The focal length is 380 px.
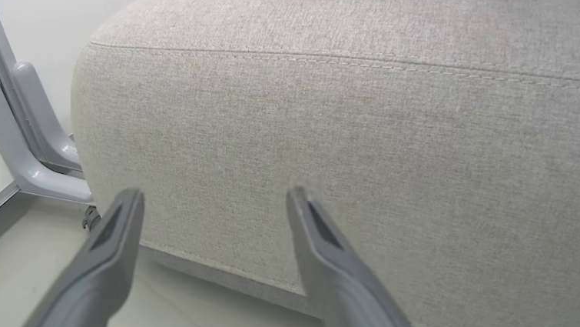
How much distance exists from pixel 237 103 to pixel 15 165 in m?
0.475

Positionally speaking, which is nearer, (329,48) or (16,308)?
(329,48)

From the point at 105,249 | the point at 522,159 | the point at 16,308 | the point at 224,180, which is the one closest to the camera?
the point at 105,249

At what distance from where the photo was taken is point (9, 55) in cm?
50.9

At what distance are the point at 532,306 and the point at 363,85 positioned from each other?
0.621 ft

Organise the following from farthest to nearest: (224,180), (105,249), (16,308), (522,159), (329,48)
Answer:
(16,308) → (224,180) → (329,48) → (522,159) → (105,249)

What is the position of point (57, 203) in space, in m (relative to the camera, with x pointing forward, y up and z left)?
(0.622, -0.072, 0.418)

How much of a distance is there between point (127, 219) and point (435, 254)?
0.244 m

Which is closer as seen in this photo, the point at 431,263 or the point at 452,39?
the point at 452,39

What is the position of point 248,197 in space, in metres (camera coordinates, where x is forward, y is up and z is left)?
(0.306, -0.027, 0.033)

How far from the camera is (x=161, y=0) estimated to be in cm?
34.2

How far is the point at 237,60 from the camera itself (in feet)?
0.901

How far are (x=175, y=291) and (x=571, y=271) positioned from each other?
41.5 centimetres

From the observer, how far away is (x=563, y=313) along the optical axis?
0.895 ft

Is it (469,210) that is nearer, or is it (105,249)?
(105,249)

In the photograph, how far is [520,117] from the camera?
0.232 metres

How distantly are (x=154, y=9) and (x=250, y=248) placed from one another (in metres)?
0.235

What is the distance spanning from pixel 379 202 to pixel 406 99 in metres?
0.072

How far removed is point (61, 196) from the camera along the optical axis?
54.2 cm

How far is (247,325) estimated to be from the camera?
1.499 feet

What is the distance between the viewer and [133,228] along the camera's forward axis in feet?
0.286

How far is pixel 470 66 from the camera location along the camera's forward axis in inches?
9.45

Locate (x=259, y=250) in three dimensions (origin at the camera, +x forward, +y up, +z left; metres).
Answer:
(0.338, -0.078, 0.027)
